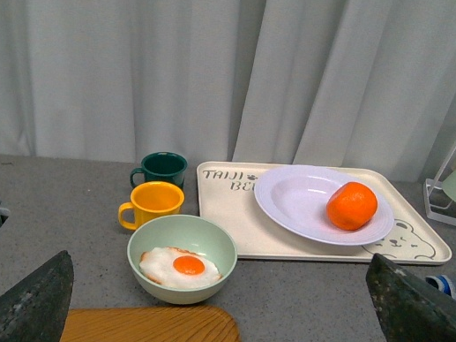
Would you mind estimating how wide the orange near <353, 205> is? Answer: 0.075 m.
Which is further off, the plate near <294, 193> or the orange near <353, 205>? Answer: The plate.
